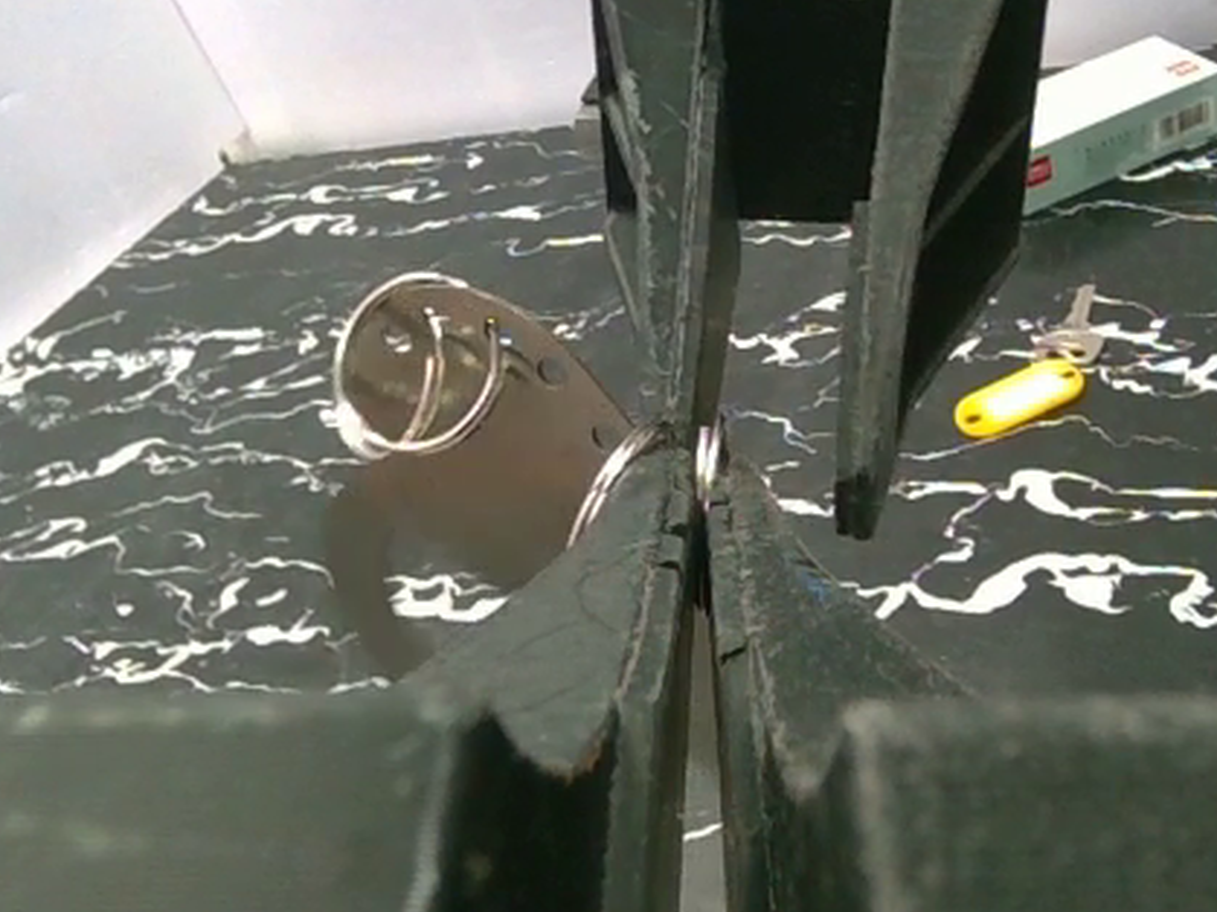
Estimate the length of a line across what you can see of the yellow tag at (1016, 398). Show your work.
Real size ≈ 4.8 cm
Opposite edges: (959, 428), (1076, 369)
Apparent size = sqrt((1076 - 959)^2 + (428 - 369)^2) = 131 px
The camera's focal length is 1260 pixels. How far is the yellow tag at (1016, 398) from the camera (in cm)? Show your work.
Depth = focal length * real size / apparent size = 1260 * 4.8 / 131 = 46.2 cm
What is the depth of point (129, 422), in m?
0.62
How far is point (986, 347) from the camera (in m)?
0.49
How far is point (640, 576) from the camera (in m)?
0.10
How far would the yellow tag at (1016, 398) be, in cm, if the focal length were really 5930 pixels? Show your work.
Depth = focal length * real size / apparent size = 5930 * 4.8 / 131 = 217.3 cm
